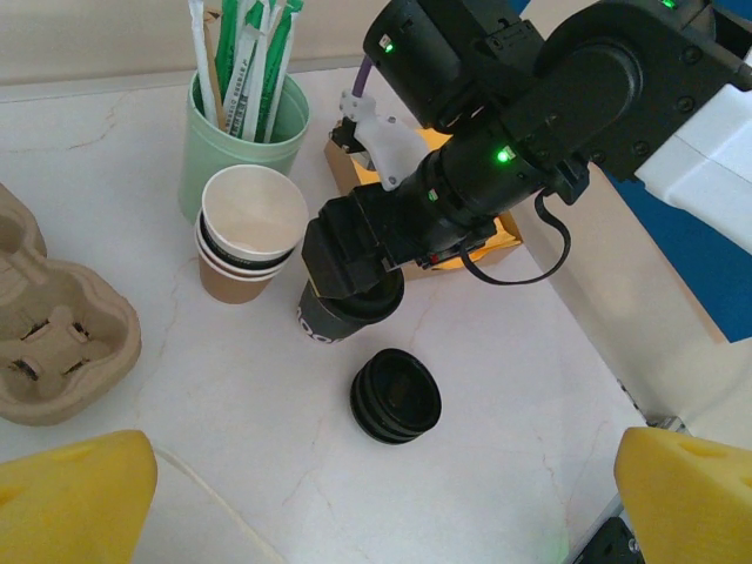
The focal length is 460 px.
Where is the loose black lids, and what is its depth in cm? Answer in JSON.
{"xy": [396, 394], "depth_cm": 47.0}
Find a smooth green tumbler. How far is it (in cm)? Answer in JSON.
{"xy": [219, 155], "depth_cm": 39.1}
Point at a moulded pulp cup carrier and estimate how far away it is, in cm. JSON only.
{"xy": [53, 341], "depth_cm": 36.2}
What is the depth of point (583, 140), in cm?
19.9
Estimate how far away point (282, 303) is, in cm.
49.7
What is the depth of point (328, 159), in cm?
61.0
